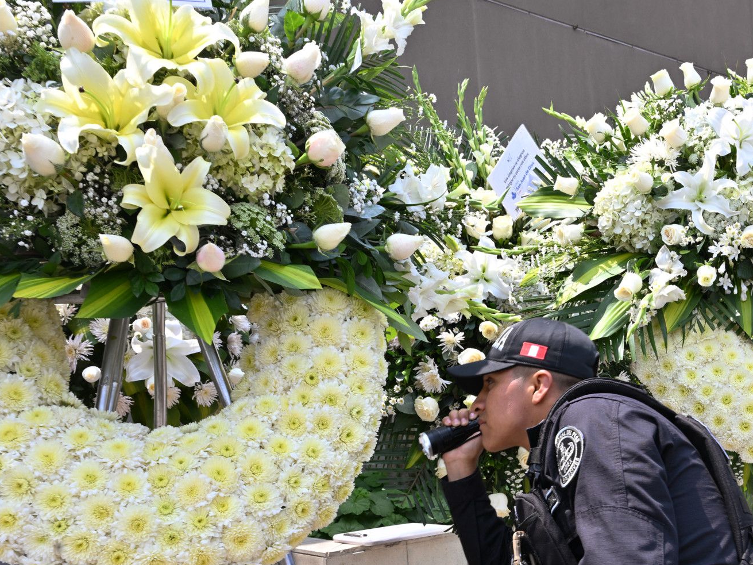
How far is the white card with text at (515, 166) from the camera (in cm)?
250.6
